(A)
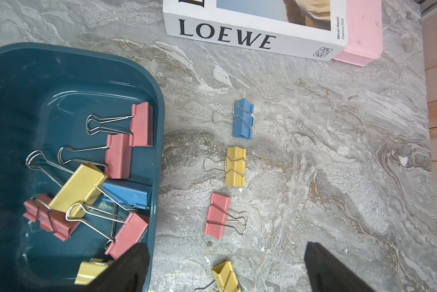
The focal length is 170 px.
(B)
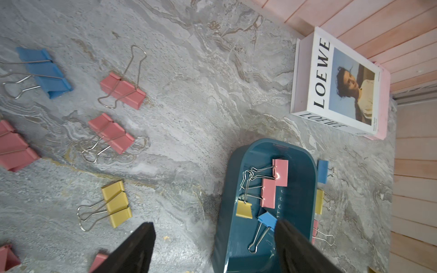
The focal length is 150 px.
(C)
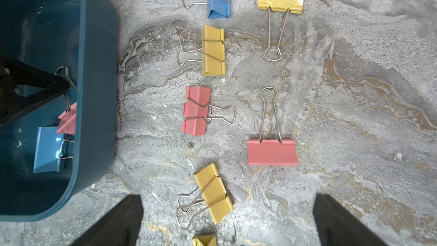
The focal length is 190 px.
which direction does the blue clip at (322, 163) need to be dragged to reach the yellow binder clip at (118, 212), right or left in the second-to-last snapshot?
left
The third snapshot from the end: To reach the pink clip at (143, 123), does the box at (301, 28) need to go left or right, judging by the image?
left
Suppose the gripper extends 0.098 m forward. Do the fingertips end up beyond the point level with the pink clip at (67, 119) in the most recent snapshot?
No.
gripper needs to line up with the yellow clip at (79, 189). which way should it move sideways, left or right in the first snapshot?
left
